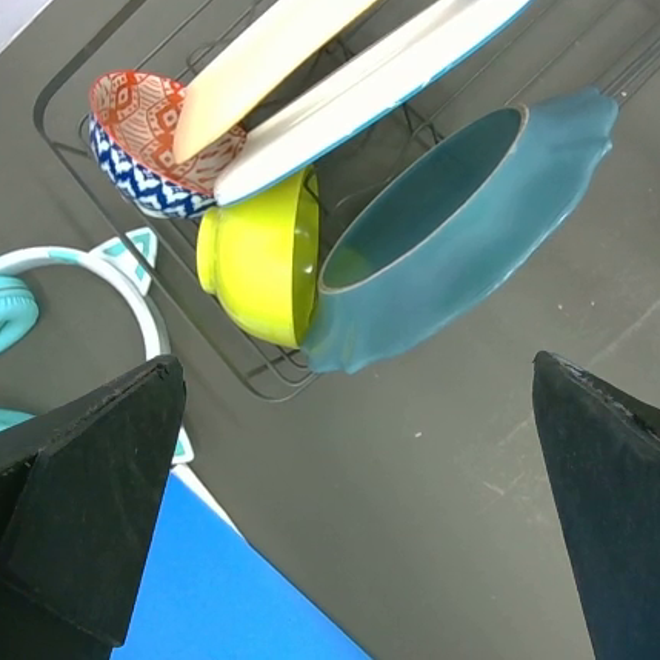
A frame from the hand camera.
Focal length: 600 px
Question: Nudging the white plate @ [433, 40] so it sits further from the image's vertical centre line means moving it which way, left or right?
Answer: Right

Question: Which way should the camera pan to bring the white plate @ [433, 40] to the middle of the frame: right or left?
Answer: Right

